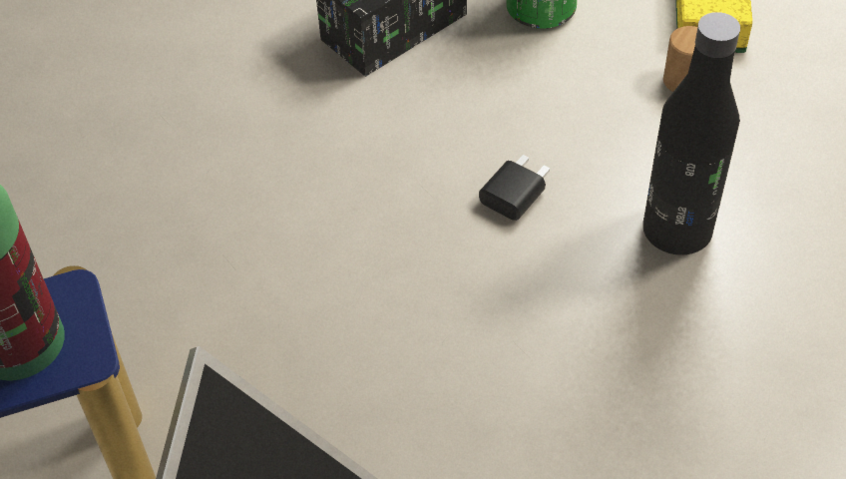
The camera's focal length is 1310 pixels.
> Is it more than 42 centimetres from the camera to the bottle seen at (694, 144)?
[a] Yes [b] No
[a] Yes
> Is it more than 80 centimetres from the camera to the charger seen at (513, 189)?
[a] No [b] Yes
[b] Yes
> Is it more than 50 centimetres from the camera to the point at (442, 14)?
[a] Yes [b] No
[a] Yes
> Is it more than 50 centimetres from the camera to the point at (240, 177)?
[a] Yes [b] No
[a] Yes
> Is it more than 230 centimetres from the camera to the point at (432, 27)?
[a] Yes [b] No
[b] No
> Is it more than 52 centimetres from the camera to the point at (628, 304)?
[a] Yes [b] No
[a] Yes
